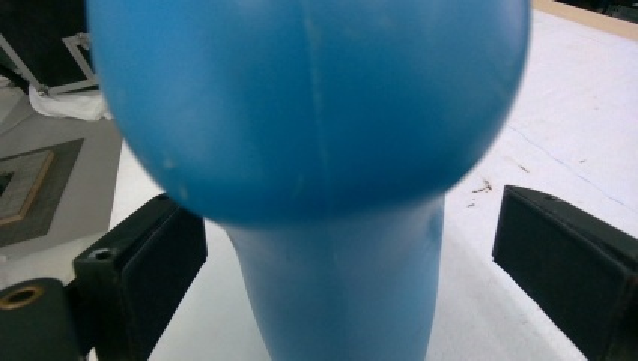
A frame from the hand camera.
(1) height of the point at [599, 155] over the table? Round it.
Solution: 0.00 metres
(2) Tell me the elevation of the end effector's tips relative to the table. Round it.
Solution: 0.08 metres
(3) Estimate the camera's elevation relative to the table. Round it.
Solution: 0.16 metres
